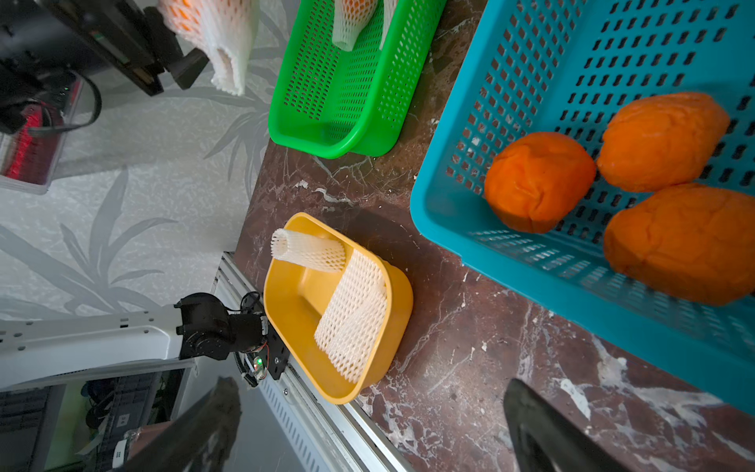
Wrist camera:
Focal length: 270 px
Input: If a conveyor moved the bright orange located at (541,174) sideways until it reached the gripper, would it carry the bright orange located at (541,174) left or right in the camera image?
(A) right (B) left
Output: (B)
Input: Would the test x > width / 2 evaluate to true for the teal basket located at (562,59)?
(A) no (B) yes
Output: (B)
